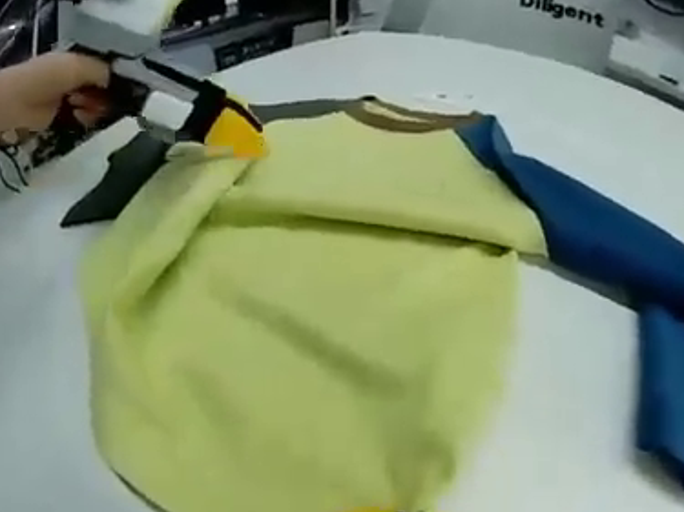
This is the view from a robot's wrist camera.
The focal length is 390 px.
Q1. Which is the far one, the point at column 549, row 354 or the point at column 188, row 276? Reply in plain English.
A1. That would be the point at column 188, row 276.

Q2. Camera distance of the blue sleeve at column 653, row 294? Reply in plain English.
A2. It's 16.2 cm away.

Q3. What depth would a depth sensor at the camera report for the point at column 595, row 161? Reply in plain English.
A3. Maybe 31.0 cm.

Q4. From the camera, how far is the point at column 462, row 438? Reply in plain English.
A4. That's 12.2 cm.

